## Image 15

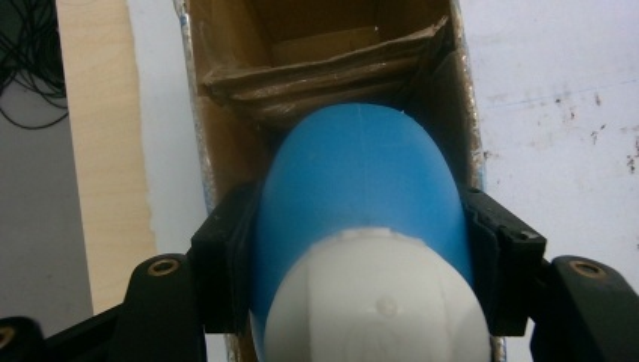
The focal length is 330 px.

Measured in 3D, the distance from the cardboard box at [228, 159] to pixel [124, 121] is 9.6in.
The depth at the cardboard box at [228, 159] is 5.8in.
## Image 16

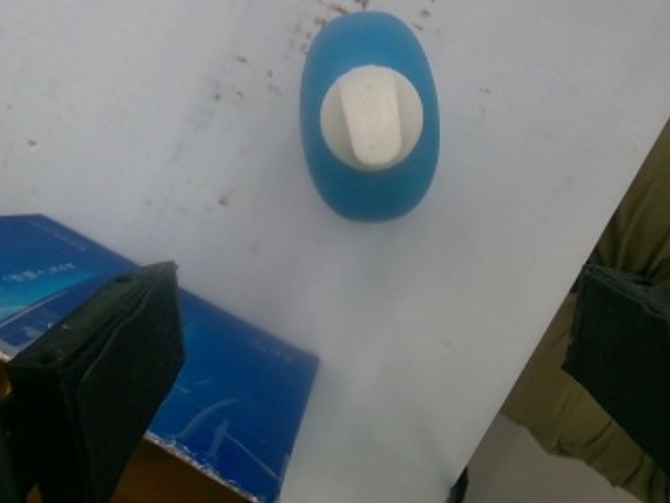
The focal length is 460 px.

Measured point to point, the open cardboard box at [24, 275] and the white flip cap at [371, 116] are 8.8in apart.
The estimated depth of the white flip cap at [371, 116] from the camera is 5.3in.
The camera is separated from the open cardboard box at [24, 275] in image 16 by 9.8in.
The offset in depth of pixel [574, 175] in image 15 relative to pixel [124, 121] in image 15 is -2.2in.
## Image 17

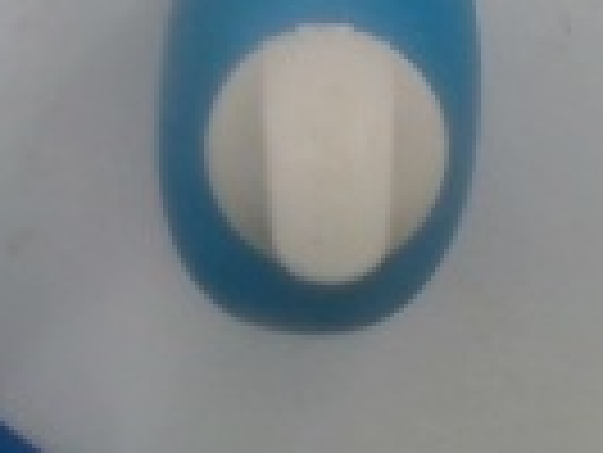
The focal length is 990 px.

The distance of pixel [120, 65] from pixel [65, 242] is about 2.4in.
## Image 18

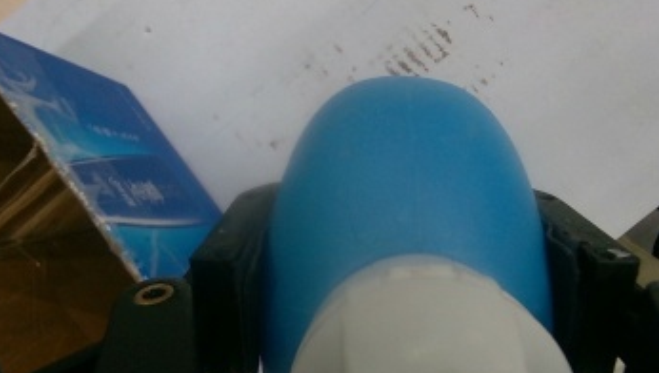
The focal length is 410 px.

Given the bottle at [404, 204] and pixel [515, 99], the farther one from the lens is pixel [515, 99].
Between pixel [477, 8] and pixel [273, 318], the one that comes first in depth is pixel [273, 318].
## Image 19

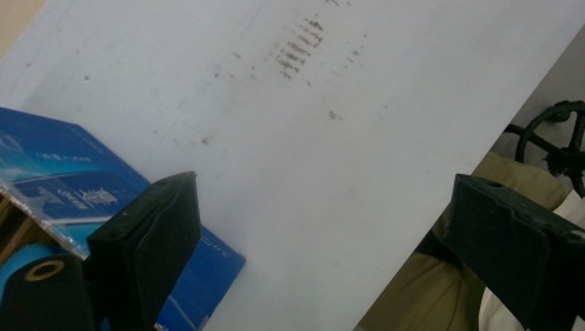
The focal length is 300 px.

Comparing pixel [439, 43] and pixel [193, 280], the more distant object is pixel [439, 43].
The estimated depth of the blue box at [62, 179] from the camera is 8.5in.
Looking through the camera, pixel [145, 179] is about 13.1in away.
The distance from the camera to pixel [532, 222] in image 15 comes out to 10.8in.
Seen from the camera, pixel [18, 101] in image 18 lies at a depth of 8.7in.
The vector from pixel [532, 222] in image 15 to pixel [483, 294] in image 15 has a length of 9.4in.
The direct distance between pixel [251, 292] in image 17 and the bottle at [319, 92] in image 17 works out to 1.6in.
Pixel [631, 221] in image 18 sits 13.8in from the camera.
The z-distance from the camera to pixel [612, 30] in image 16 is 12.2in.
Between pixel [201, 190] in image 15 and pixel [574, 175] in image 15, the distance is 12.9in.
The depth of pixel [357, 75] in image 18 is 14.5in.
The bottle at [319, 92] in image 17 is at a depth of 5.0in.
